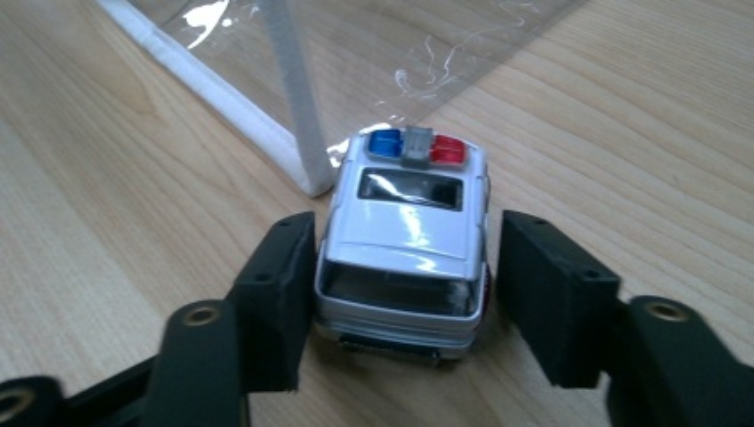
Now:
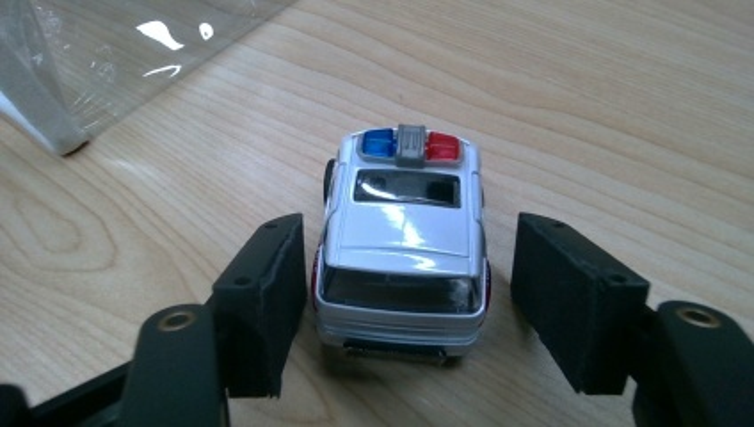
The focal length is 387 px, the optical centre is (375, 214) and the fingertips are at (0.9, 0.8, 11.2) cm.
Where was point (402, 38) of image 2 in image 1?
[660, 103]
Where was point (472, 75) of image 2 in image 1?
out of view
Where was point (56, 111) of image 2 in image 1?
[325, 154]
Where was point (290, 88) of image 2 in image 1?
[545, 150]
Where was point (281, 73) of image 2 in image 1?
[532, 131]
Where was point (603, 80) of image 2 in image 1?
out of view
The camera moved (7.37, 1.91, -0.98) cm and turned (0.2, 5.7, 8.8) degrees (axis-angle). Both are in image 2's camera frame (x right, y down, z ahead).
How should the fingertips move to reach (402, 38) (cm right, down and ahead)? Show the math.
Match in image 1: (660, 103)
Lens distortion: small
With the camera's turn undone = (660, 103) rotated by (-0.2, -5.7, -8.8) degrees = (586, 74)
Shift in x = 586 - 402 = 184 px
Pixels from centre = 586 - 375 = 211 px
Depth = (focal length · move right - pixels from centre · move ahead) / shift = (387 · 7.37 - 211 · (-0.98)) / 184 = (2852.19 - (-206.78)) / 184 = 3058.97 / 184 = 16.6 cm
Right of the camera = (x - centre x) · depth / focal length = (402 - 375) · 16.6 / 387 = 1.2 cm
Down from the camera = (y - centre y) · depth / focal length = (38 - 214) · 16.6 / 387 = -7.5 cm
Offset = (right, down, depth) - fingertips = (1.2, -7.5, 16.6) - (0.9, 0.8, 11.2) = (0.3, -8.3, 5.4) cm
Would closing now pinch that exact spot? no
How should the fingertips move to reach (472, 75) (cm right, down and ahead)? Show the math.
Match in image 1: out of view, so can't triangulate
Depth by eye ≈ 15.2 cm
Right of the camera = (x - centre x) · depth / focal length = (472 - 375) · 15.2 / 387 = 3.8 cm
Down from the camera = (y - centre y) · depth / focal length = (75 - 214) · 15.2 / 387 = -5.5 cm
Offset = (right, down, depth) - fingertips = (3.8, -5.5, 15.2) - (0.9, 0.8, 11.2) = (2.9, -6.3, 4.0) cm
Would closing now pinch that exact spot? no
